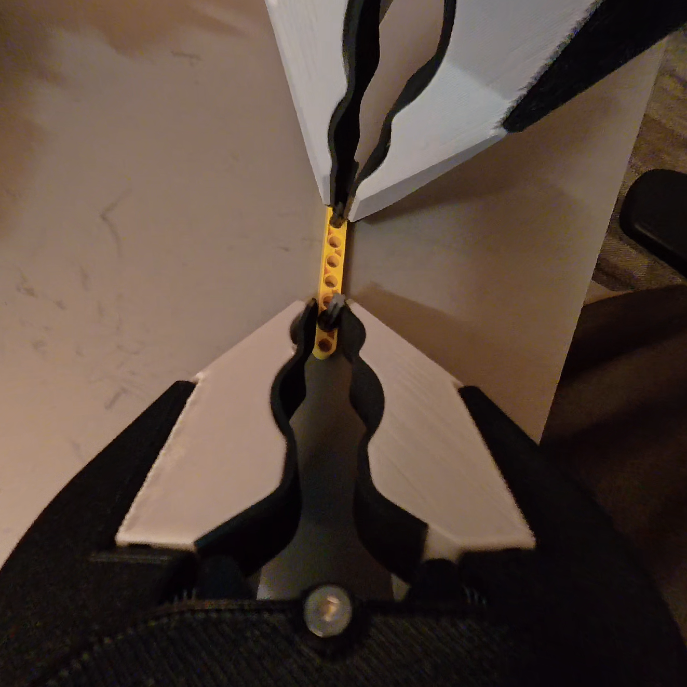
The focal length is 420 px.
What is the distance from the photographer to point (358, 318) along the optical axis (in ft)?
0.397

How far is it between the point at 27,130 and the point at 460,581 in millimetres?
192

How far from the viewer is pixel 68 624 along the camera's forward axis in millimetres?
53

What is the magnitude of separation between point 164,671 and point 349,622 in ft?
0.071

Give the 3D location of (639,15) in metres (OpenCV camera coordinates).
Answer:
(0.048, -0.053, 0.069)

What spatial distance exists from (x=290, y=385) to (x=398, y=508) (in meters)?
0.042

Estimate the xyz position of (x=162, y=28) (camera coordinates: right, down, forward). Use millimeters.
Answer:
(-75, -129, 170)

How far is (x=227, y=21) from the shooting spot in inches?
7.02

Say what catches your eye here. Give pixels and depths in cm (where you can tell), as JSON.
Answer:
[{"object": "small grey pin", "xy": [336, 307]}, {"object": "thin yellow beam", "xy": [332, 263], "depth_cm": 15.8}, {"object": "white table", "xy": [53, 279], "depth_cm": 13.8}]

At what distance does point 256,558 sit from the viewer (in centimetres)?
7.0

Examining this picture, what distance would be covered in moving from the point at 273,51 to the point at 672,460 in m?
0.223

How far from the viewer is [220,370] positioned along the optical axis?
0.325 ft

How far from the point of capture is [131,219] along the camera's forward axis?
0.488 ft

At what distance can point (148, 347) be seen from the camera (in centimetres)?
13.9

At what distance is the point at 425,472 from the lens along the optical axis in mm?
75
